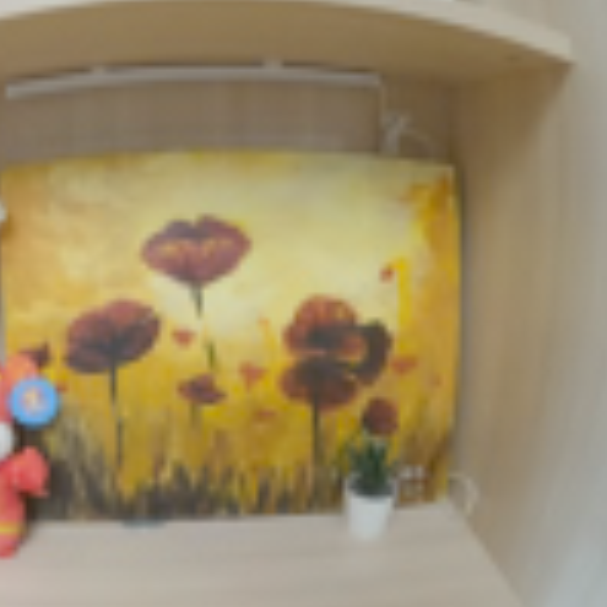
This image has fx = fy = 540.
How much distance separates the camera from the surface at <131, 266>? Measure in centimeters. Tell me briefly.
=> The depth is 52.2 centimeters.
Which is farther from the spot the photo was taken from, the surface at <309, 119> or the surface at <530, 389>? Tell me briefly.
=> I'd go with the surface at <309, 119>.
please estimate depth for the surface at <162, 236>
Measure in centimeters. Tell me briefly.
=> The camera is 52.7 centimeters from the surface at <162, 236>.
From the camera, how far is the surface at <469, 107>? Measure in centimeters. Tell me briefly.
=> The surface at <469, 107> sits about 56.2 centimeters away.
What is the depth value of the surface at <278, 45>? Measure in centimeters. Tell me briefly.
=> About 46.1 centimeters from the camera.
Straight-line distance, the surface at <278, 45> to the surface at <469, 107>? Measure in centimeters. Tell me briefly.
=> Around 22.9 centimeters.
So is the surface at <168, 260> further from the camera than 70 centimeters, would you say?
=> Nope.
